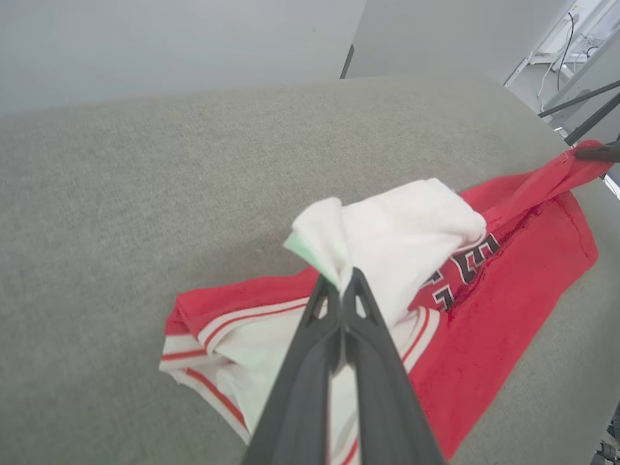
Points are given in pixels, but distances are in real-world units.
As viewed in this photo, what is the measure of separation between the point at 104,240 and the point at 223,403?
12.7 cm

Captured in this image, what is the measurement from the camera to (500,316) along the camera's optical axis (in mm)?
256

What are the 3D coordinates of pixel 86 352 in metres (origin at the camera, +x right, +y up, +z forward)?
(-0.119, -0.064, 0.182)

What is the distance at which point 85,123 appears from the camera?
26.9cm

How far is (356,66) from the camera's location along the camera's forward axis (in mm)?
814

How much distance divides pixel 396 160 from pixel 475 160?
12.5 cm

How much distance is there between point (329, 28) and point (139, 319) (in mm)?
588

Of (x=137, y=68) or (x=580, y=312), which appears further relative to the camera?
(x=137, y=68)

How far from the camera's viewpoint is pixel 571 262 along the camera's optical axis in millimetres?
316

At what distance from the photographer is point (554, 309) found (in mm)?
294

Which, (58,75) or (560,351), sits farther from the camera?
(58,75)

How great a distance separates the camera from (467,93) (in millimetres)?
496

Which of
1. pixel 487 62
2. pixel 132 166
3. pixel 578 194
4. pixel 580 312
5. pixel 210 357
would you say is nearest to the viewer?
pixel 210 357

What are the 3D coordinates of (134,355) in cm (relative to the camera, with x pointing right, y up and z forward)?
(-9.6, -6.7, 18.5)

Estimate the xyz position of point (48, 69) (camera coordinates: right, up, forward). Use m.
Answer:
(-0.337, 0.211, 0.425)

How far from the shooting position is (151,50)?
46.4cm

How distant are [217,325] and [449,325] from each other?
168mm

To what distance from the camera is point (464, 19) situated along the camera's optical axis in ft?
2.818

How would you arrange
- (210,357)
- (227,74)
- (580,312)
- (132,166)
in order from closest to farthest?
(210,357) < (132,166) < (580,312) < (227,74)

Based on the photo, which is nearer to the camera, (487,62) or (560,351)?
(560,351)

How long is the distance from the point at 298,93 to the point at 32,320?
30.7 centimetres

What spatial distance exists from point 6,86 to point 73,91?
72 millimetres

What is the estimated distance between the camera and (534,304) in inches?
10.78
